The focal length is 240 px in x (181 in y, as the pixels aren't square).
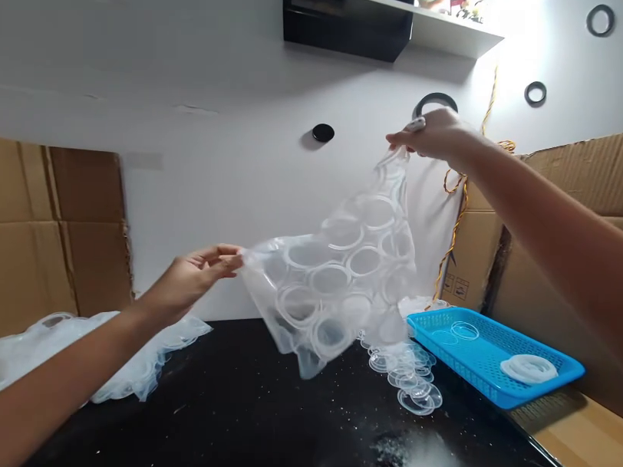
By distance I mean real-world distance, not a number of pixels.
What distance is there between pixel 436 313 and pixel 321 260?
0.457 metres

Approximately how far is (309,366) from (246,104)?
698 mm

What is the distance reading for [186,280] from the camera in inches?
9.34

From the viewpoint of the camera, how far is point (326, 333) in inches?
12.19

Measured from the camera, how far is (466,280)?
0.608 m

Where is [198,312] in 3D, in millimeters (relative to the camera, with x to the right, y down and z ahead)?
(-289, 276, 676)

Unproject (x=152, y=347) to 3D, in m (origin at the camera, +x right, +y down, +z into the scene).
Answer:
(-0.296, 0.289, 0.505)

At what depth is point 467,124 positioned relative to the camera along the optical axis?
2.027ft

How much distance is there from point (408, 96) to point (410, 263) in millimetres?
618

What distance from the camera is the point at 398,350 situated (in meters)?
0.491

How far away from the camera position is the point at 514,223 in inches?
6.44

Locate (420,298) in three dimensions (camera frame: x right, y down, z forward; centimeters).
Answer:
(31.2, 24.9, 63.8)

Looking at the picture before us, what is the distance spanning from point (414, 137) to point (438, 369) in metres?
0.552

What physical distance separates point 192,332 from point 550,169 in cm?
91.1

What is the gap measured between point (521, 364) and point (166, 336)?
72.2 cm

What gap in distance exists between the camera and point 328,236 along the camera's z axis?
0.321m

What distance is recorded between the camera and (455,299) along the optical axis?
2.118 ft

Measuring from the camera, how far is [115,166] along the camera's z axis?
0.565 metres
